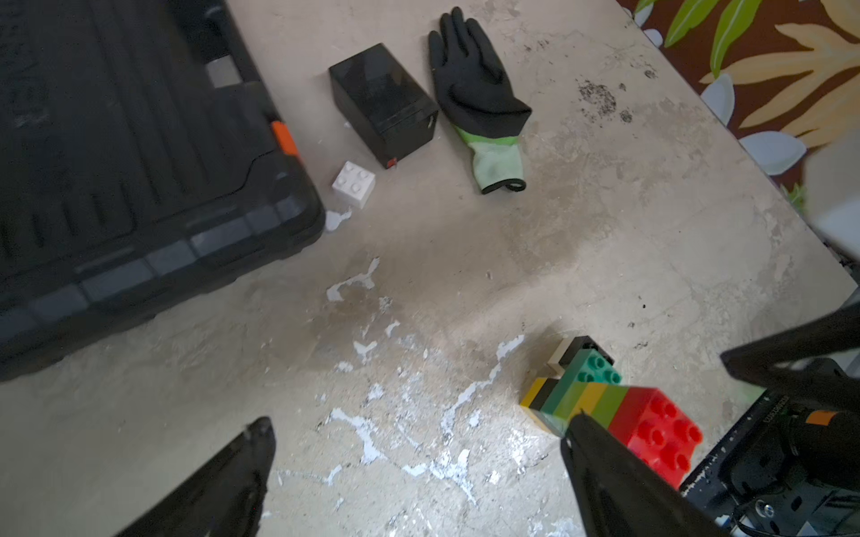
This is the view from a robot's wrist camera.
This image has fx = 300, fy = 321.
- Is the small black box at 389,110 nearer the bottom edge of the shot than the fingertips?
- no
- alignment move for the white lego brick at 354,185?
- 7.2 cm left; 1.8 cm up
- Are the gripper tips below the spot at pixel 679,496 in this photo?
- no
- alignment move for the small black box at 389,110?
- 3.6 cm left; 8.0 cm up
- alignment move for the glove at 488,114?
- 7.3 cm right; 7.4 cm up
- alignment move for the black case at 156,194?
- 19.0 cm left; 3.3 cm up
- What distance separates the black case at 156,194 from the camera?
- 21.2 cm
